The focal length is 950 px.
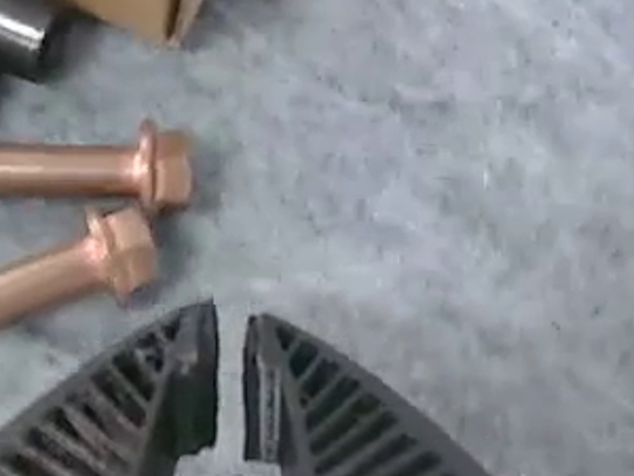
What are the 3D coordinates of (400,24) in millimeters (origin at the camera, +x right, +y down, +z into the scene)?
(19, -48, 212)

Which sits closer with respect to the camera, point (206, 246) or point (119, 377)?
point (119, 377)

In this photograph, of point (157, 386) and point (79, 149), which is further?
point (79, 149)

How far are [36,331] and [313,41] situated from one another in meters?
0.085

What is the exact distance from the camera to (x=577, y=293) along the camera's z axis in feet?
0.654

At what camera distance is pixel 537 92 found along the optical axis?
0.701ft

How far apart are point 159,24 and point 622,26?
0.362 ft

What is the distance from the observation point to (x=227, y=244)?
0.187 meters

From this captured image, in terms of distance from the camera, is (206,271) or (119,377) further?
(206,271)

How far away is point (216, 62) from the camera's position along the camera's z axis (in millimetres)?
199

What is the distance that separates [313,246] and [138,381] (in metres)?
0.078

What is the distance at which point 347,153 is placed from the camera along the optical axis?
0.653 feet

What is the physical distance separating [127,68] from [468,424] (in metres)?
0.098

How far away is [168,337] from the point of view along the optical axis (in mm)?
123

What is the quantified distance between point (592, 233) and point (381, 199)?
46 mm

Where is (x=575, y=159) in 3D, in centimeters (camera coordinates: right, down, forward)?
(5.7, -1.7, 21.0)

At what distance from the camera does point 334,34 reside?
0.208 metres

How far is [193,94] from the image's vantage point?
0.196 metres

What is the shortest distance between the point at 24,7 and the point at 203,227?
5.6 cm

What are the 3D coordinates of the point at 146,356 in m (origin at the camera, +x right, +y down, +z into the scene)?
(-0.021, 0.015, 0.119)

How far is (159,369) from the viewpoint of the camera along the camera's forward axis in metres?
0.118
